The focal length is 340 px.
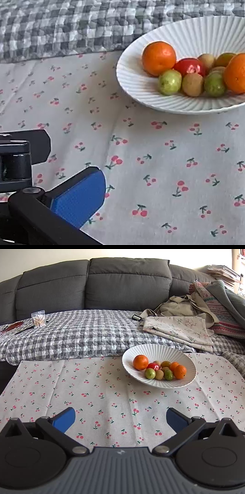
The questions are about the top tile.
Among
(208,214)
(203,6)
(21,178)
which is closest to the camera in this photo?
(21,178)

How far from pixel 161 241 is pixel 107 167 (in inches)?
4.24

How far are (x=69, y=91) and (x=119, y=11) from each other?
0.532 feet

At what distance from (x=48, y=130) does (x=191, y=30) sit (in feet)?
0.791

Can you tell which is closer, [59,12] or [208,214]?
[208,214]

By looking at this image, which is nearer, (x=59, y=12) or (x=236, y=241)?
(x=236, y=241)

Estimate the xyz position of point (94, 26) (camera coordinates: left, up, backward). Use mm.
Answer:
(49, 152, -542)

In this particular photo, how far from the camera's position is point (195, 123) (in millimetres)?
372

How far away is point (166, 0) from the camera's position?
20.84 inches

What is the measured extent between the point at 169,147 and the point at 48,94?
218 millimetres

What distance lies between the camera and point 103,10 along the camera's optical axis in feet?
1.800

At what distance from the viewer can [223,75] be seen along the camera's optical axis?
1.189 ft

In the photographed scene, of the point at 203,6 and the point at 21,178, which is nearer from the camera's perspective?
the point at 21,178

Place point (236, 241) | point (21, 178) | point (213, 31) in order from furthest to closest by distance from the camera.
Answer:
1. point (213, 31)
2. point (236, 241)
3. point (21, 178)

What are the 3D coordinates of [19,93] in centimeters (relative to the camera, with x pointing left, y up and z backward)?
(16.1, 4.1, -51.6)

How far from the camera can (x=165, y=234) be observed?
274mm

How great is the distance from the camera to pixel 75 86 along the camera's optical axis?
487 millimetres

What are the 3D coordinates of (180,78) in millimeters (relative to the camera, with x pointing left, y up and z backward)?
(-65, 49, -380)

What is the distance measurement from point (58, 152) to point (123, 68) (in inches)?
5.01

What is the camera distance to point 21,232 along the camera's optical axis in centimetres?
9.3

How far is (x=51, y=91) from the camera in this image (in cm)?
49.4

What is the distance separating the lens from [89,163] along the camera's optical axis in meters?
0.364

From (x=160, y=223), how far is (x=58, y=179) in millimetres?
121
